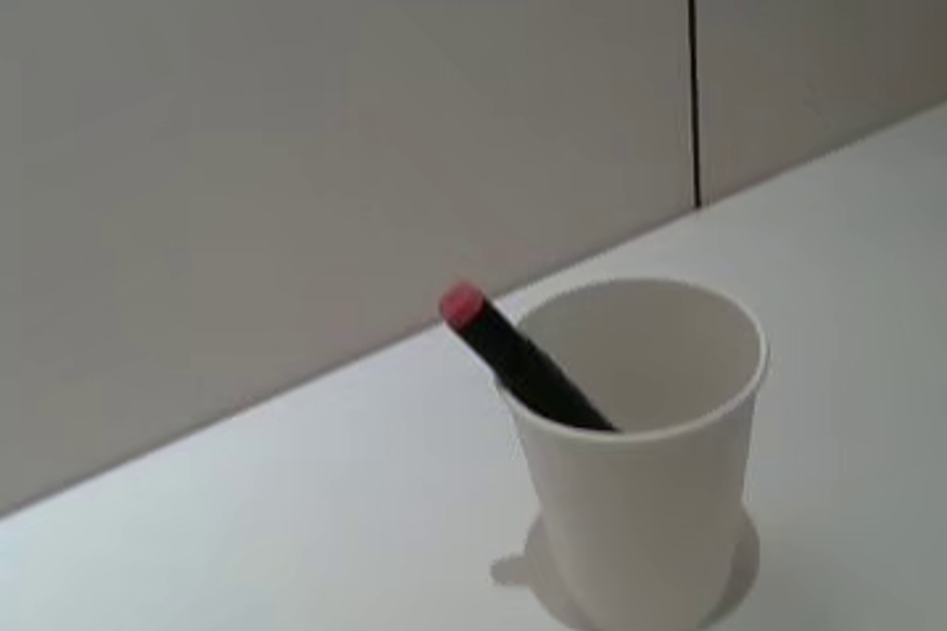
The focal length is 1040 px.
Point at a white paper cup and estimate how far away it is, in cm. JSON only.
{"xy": [642, 505], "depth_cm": 32.8}
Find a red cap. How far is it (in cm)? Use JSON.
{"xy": [460, 307], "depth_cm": 30.7}
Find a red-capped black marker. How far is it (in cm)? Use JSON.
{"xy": [536, 381], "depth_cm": 32.3}
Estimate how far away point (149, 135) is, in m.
0.424
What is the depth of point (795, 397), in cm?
49.8
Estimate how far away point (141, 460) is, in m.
0.483
